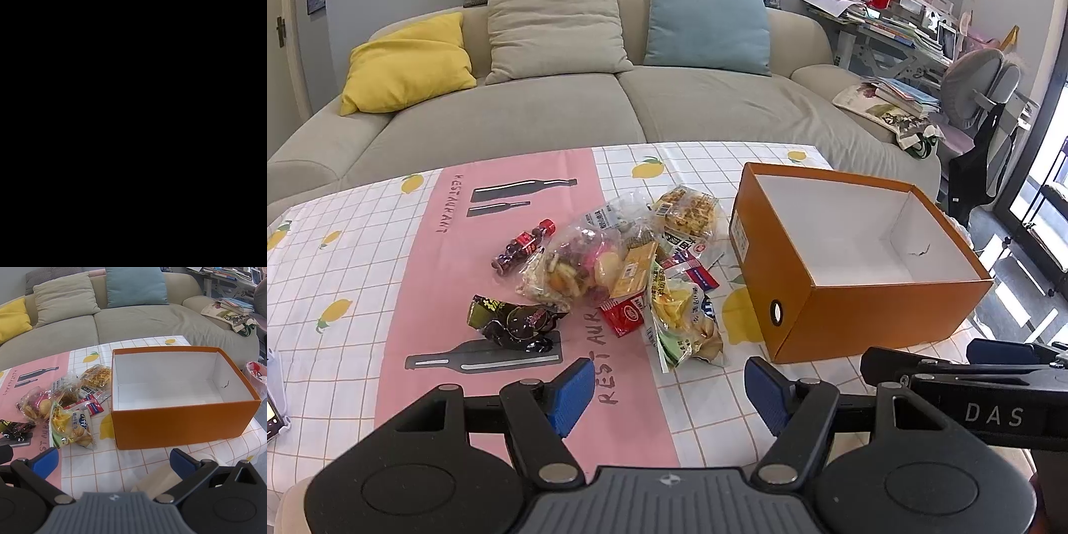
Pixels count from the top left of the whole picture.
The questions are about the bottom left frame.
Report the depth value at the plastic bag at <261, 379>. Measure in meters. 0.811 meters
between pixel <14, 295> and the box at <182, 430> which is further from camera pixel <14, 295>
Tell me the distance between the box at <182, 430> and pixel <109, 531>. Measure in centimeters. 29.4 centimeters
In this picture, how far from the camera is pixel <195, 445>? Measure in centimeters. 34.9 centimeters
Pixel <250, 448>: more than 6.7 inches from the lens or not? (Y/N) Y
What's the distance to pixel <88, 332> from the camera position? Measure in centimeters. 83.0 centimeters
